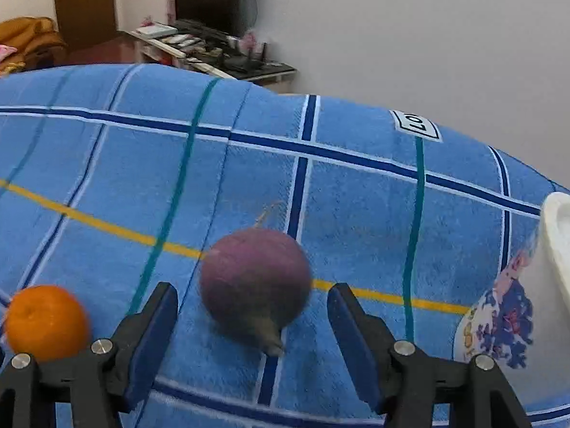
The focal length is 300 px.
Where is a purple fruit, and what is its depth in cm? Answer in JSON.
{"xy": [255, 289], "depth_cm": 12.2}
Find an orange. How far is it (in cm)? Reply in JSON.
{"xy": [48, 323], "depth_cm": 11.1}
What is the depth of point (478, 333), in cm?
11.1
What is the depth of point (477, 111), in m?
0.72
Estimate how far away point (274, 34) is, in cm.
132.7
